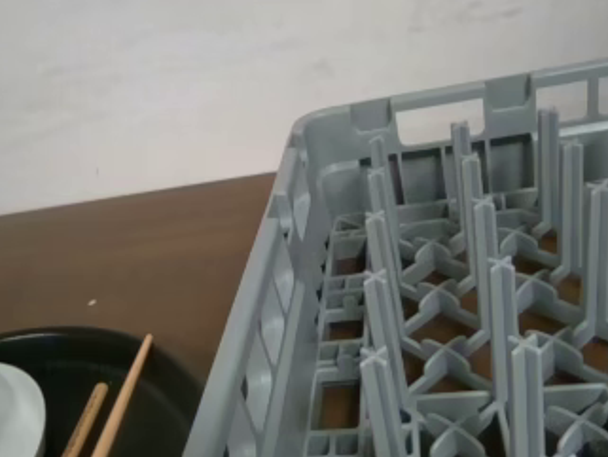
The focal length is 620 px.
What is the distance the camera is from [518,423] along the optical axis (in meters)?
0.232

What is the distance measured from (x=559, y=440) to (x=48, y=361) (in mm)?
324

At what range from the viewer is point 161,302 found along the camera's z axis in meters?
0.471

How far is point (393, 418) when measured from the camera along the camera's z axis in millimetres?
237

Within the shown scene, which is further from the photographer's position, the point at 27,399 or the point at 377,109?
the point at 377,109

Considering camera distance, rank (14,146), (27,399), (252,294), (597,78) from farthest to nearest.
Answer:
1. (14,146)
2. (597,78)
3. (27,399)
4. (252,294)

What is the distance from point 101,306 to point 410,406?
28.3 centimetres

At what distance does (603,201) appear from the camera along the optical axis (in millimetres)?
295

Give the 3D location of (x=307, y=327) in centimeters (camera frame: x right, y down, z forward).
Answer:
(0.2, 5.5, 34.3)

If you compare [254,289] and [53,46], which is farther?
[53,46]

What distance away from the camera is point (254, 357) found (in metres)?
0.258

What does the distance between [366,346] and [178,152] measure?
0.375 meters

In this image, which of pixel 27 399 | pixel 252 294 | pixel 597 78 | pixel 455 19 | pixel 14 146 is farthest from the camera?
pixel 14 146

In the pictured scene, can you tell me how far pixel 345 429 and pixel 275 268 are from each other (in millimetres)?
91

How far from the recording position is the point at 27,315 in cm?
49.5

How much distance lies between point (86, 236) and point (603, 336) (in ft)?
1.538

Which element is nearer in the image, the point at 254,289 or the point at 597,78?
the point at 254,289

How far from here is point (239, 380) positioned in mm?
232

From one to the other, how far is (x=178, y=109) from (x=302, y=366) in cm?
38.8

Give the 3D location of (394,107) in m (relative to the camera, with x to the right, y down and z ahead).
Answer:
(0.065, -0.088, 0.452)

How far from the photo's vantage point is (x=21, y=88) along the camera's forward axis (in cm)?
63.1

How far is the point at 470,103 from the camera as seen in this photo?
447 mm

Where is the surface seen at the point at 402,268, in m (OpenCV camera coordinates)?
(0.067, 0.028, 0.429)
